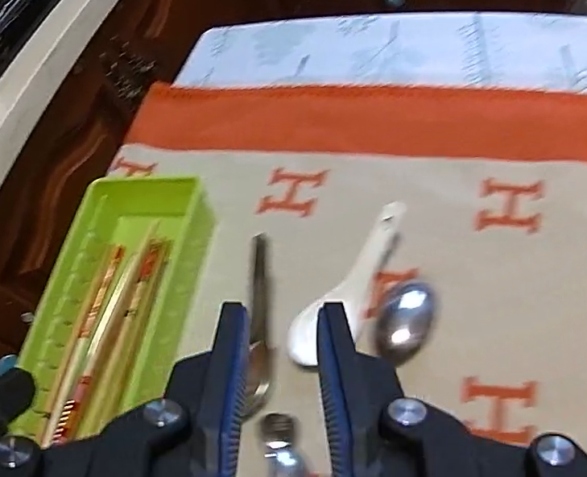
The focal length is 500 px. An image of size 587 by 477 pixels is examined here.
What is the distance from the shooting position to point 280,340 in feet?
1.127

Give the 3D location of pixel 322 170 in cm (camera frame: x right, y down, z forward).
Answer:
(2.4, -5.6, 40.8)

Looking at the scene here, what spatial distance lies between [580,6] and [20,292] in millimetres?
1044

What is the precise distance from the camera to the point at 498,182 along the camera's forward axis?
353 mm

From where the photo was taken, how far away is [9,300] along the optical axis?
49.0cm

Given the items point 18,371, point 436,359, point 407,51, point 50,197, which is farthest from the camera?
point 50,197

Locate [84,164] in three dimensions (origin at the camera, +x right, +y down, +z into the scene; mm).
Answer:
(-272, -92, 597)

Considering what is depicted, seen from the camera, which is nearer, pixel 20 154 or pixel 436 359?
pixel 436 359

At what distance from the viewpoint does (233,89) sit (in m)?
0.490

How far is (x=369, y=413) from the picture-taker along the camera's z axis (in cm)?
8.7

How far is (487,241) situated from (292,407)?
17.7cm

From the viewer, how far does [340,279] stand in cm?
35.5

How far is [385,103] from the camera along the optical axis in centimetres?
42.4

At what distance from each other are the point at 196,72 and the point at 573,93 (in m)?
0.408

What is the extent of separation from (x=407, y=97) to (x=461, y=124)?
6.0cm

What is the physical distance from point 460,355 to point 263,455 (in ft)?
0.468

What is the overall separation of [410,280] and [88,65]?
0.492 metres

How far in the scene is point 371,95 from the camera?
1.424 feet

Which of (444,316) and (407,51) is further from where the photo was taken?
(407,51)

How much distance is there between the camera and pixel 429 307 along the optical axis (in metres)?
0.319

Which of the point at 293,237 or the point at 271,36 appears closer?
the point at 293,237

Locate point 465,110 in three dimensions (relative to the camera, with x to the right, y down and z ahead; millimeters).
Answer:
(148, -107, 395)

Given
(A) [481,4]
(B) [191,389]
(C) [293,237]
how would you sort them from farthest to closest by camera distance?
1. (A) [481,4]
2. (C) [293,237]
3. (B) [191,389]
